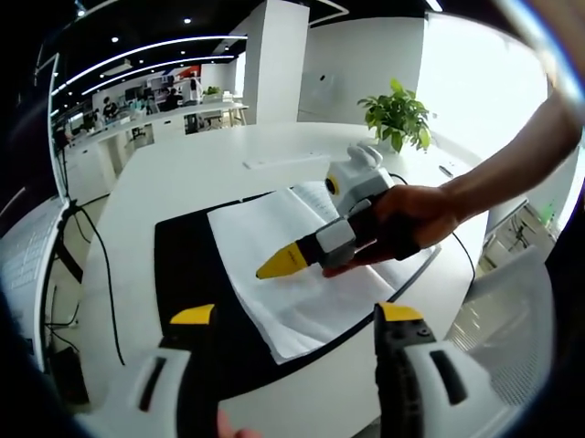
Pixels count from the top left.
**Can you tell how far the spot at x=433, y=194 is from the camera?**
About 0.170 metres.

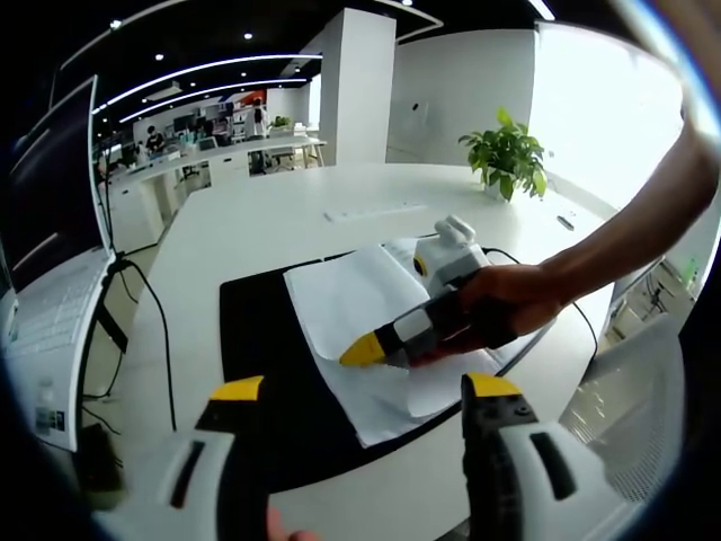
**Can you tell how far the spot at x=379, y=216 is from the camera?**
About 0.576 metres.

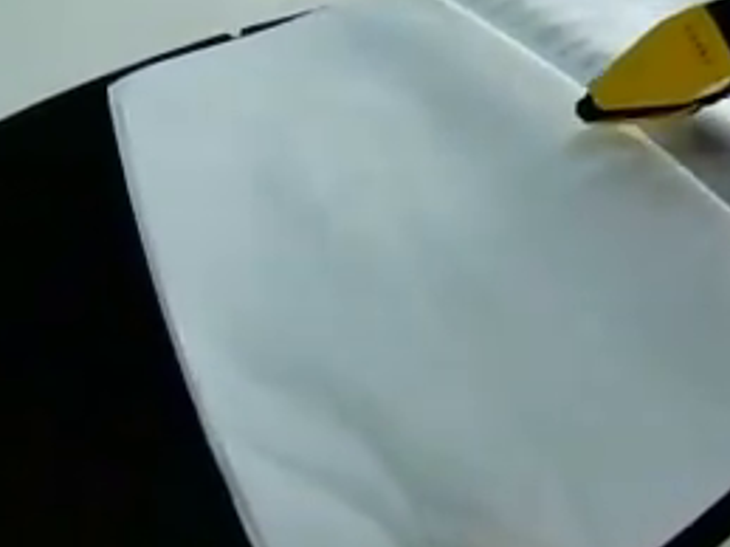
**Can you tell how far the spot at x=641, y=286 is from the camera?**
About 0.166 metres.

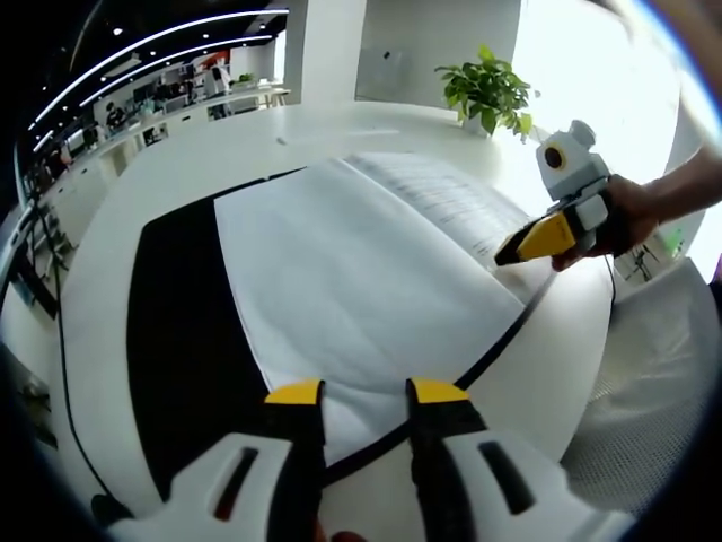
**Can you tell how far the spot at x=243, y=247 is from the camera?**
About 0.187 metres.

